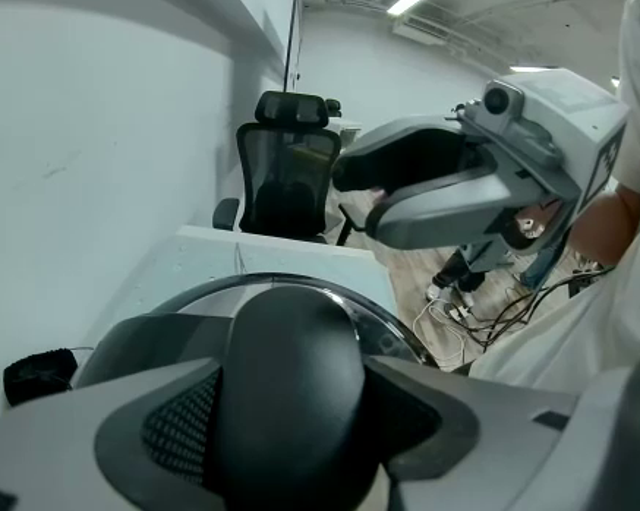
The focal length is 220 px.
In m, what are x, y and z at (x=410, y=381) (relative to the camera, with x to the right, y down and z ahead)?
(0.039, 0.052, 0.084)

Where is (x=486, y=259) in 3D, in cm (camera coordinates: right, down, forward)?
(13.0, 0.4, 15.4)

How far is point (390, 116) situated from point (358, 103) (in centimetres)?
76.2

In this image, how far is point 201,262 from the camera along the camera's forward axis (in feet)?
1.652

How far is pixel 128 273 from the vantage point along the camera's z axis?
0.447 metres

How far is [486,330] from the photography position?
1.567 m

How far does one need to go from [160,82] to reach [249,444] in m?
0.789

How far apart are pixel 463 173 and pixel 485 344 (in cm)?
190.8

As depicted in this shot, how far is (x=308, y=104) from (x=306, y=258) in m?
0.822

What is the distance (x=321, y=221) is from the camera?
1239mm

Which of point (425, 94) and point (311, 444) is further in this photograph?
point (425, 94)

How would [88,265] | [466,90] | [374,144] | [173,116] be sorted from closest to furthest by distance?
[374,144] < [88,265] < [173,116] < [466,90]

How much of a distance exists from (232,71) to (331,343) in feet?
4.642

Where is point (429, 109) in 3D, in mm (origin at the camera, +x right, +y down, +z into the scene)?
(2537, -3232, 4230)

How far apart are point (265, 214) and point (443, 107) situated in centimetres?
538.2

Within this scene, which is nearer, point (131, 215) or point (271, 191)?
point (131, 215)

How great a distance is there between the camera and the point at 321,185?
3.753 feet

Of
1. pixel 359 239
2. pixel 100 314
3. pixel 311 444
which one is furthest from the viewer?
pixel 359 239

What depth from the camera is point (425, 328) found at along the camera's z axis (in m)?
1.472

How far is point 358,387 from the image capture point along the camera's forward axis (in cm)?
9.9

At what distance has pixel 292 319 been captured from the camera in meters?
0.109

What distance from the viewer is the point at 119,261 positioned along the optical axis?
1.350 feet

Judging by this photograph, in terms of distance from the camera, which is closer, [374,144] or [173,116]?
[374,144]
